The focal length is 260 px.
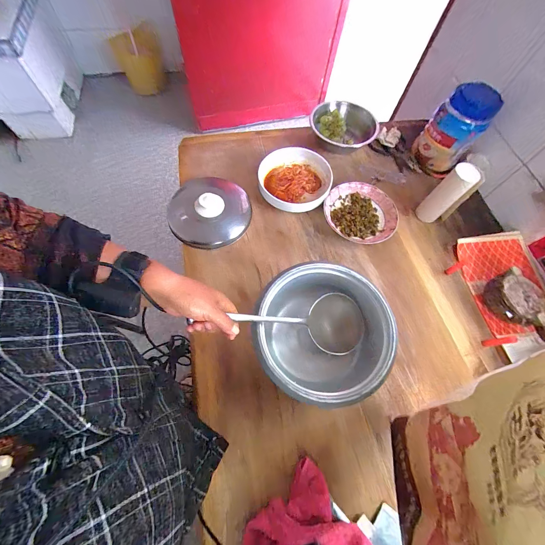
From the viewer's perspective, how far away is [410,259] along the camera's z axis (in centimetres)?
64.8

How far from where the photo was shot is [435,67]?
2.931ft

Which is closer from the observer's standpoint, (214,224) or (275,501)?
(275,501)

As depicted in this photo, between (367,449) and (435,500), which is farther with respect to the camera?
(367,449)

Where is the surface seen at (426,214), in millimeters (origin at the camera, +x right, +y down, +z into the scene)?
(413, -156, 690)

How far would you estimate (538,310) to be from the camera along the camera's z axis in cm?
54.2

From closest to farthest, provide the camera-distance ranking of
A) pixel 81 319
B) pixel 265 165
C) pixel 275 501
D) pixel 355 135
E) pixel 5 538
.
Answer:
pixel 5 538, pixel 81 319, pixel 275 501, pixel 265 165, pixel 355 135

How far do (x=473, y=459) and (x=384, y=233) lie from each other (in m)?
0.476

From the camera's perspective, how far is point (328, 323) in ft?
1.833

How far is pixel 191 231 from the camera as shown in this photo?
26.70 inches

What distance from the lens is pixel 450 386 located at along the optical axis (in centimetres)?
54.6

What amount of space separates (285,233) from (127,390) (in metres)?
0.493

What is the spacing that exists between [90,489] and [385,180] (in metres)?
0.862

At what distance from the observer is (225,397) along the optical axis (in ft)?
1.715

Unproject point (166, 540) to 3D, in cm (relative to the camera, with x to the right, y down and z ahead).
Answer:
(-9.8, 24.6, 23.7)

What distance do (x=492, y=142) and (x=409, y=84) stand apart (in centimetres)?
45.9

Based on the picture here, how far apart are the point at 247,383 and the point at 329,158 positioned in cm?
66.8

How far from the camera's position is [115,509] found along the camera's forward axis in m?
0.206

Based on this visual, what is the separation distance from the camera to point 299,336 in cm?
57.1

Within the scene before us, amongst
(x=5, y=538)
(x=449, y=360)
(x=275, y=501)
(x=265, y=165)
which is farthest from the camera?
(x=265, y=165)

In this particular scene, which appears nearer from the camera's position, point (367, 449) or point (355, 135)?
point (367, 449)

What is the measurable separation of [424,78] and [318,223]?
2.495ft

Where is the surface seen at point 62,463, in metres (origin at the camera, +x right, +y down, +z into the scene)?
(-0.158, 0.144, 0.194)
